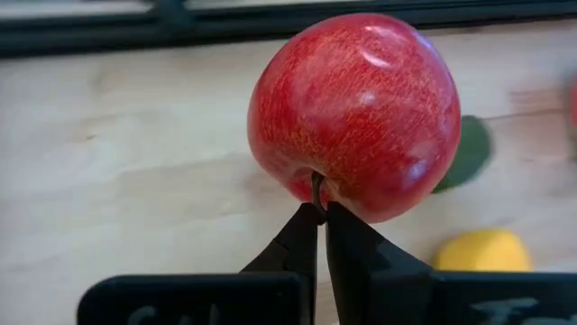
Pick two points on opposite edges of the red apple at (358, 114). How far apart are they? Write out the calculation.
True size ≈ 7.3 cm
Edges: (281, 50), (437, 181)
Apparent size = √((437 − 281)² + (181 − 50)²) = 204 px
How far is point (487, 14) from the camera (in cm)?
28.3
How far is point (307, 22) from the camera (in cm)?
24.8
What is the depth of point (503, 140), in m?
0.26
